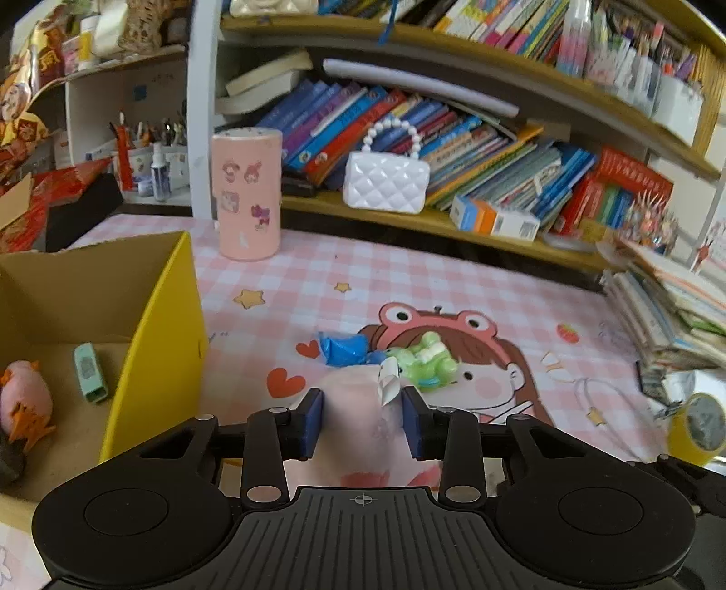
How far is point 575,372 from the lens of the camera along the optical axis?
0.339 m

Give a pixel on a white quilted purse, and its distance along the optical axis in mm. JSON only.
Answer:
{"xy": [386, 182], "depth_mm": 470}

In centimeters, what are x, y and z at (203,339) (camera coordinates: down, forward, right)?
(2.5, 27.7, -14.4)

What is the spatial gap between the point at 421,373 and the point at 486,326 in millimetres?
153

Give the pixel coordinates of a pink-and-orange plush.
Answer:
[25, 404]

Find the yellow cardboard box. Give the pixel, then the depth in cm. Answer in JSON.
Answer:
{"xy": [154, 336], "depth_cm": 16.1}

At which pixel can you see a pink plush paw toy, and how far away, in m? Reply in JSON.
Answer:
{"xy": [359, 409], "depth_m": 0.122}

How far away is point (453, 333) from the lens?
365 millimetres

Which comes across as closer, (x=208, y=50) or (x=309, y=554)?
(x=309, y=554)

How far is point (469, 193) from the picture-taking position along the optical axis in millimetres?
523

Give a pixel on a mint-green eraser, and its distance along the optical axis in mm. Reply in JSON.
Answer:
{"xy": [91, 372], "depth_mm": 219}

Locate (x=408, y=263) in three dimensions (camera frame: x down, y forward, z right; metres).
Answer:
(-0.068, 0.469, 0.060)

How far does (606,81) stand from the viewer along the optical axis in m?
0.311

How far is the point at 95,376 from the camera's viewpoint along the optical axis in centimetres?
21.7

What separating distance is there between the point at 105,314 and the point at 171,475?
0.275 m

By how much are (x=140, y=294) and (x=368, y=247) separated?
1.071ft

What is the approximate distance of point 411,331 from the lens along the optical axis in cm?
35.8

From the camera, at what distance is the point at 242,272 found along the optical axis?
398 millimetres

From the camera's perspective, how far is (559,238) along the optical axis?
531mm

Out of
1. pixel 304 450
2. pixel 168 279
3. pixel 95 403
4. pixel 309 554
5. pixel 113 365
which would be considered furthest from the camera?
pixel 113 365

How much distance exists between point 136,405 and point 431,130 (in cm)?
51.4

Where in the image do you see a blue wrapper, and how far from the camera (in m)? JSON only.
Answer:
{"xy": [340, 350], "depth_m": 0.292}
